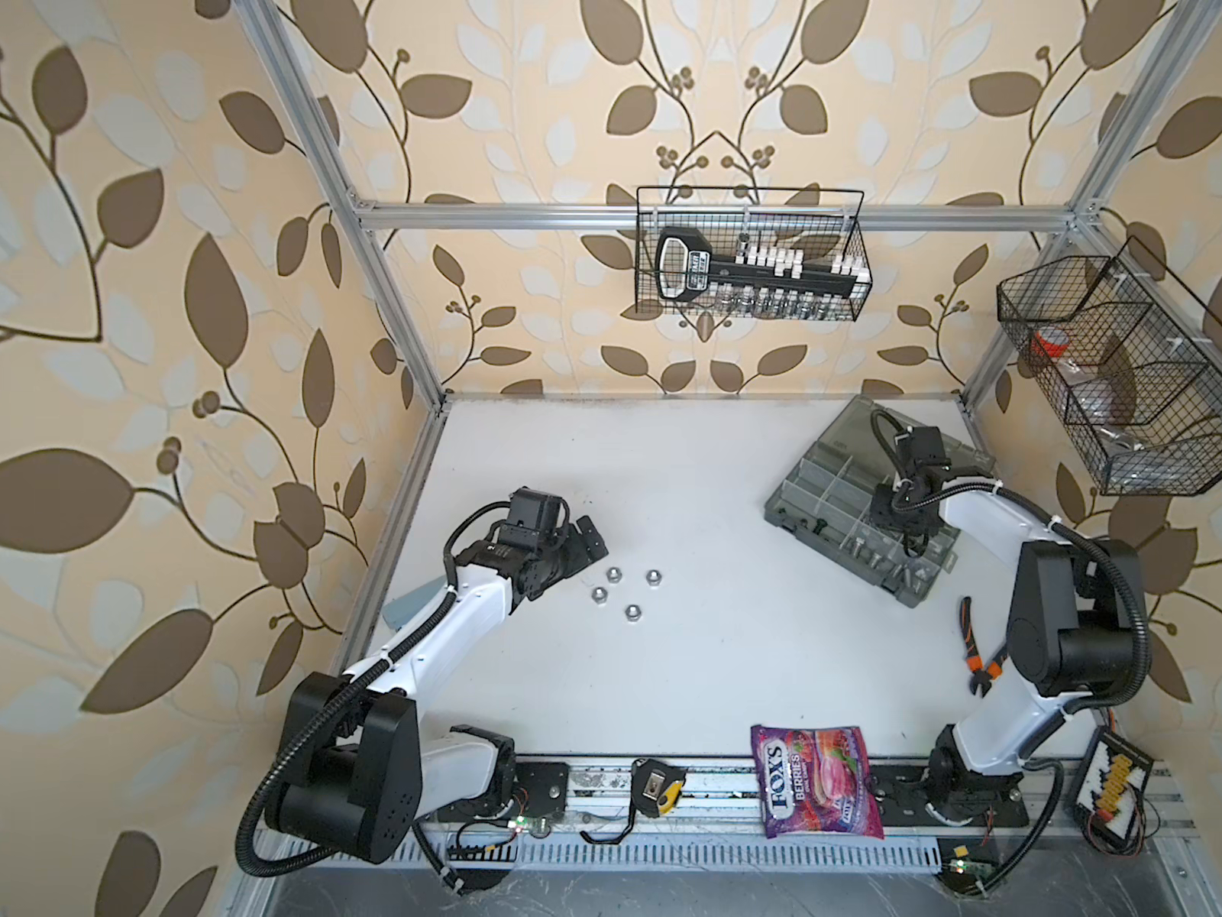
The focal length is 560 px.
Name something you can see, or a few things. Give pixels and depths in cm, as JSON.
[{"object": "socket set on black rail", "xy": [752, 281], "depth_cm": 86.4}]
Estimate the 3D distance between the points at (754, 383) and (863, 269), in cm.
43.6
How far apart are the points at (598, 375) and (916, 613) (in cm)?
76.6
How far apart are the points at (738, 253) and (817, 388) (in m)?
0.498
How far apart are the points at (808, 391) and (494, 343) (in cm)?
68.3
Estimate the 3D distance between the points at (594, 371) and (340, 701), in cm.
87.6
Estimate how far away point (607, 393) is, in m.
1.264
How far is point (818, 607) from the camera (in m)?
0.916
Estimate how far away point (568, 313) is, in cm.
110.5
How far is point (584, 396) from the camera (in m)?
1.245
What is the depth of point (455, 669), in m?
0.519
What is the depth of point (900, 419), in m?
1.189
